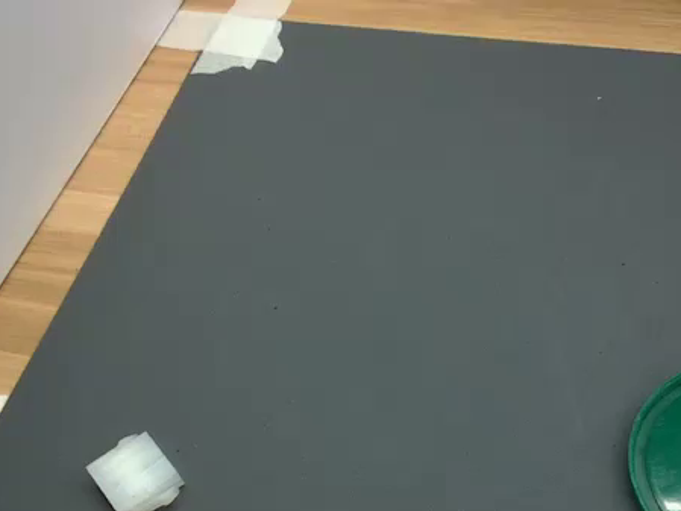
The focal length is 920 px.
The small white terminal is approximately 25 mm in width.
